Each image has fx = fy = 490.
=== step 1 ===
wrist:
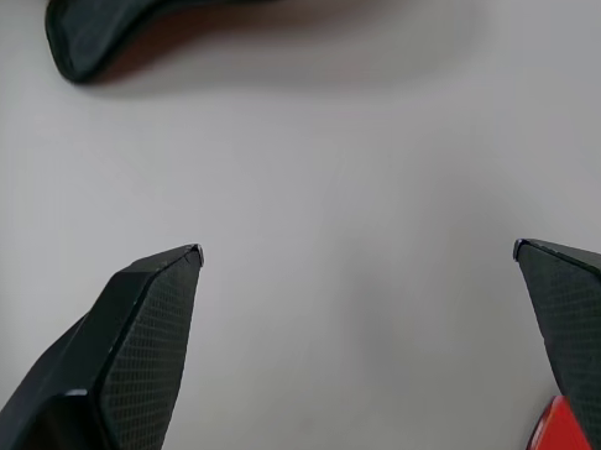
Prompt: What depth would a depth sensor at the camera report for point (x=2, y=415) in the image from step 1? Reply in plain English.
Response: Its depth is about 2.3 inches.

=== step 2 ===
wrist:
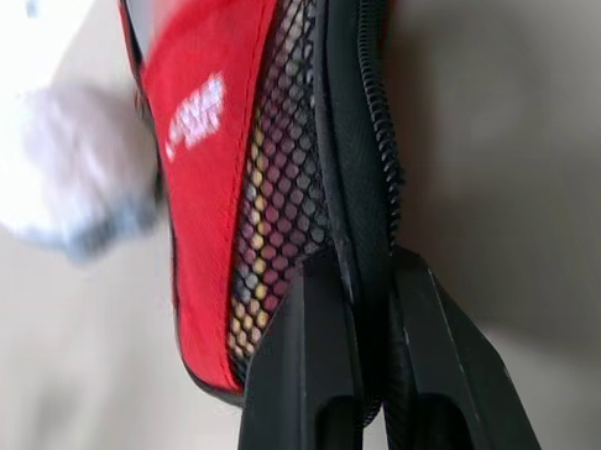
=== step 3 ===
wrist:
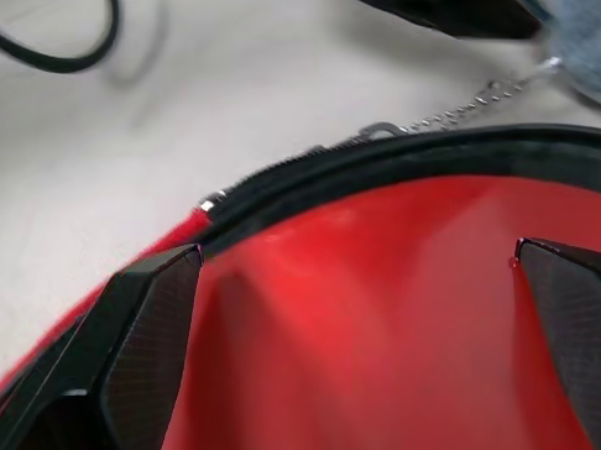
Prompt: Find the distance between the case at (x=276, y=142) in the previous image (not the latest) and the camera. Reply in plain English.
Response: 4.2 inches, roughly.

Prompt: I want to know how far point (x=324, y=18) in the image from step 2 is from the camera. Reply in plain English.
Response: The camera is 3.7 inches from point (x=324, y=18) in the image from step 2.

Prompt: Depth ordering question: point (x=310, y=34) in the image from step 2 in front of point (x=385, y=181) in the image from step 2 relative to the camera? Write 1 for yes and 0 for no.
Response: 0

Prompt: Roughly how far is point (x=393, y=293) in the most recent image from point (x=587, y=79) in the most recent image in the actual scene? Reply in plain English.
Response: Roughly 3.6 inches in a straight line.

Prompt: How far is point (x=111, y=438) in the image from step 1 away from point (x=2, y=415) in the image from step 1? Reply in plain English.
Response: About 0.5 inches, straight-line.

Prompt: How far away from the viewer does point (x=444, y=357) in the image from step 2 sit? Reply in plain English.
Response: The depth is 2.5 inches.

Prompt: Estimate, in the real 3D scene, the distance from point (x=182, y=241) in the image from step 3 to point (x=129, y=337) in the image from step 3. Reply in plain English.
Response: That's roughly 2.0 inches.

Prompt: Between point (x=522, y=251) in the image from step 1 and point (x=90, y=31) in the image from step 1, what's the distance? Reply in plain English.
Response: roughly 11.1 inches

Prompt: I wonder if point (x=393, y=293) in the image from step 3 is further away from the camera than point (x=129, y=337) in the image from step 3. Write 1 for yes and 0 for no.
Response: 1

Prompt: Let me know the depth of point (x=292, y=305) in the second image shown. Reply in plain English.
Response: Somewhere near 2.8 inches.

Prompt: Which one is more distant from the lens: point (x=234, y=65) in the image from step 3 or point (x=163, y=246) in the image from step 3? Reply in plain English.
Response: It would be point (x=234, y=65) in the image from step 3.

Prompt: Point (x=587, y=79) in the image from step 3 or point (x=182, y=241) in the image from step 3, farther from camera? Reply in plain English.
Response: Point (x=587, y=79) in the image from step 3 is more distant.

